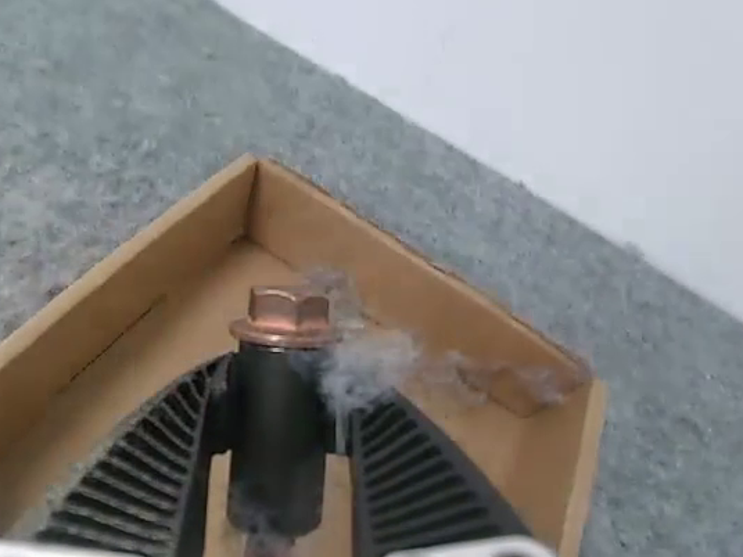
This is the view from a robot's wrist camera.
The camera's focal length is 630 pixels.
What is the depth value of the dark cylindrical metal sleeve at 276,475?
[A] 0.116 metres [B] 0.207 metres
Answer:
A
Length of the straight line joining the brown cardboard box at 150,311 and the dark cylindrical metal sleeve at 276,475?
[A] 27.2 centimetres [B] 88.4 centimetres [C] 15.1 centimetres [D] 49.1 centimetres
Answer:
C
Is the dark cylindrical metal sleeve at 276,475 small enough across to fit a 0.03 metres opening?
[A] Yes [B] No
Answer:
A
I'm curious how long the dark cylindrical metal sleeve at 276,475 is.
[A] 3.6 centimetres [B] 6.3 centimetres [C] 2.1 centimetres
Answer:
A
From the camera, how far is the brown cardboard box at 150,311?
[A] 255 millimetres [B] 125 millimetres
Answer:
A
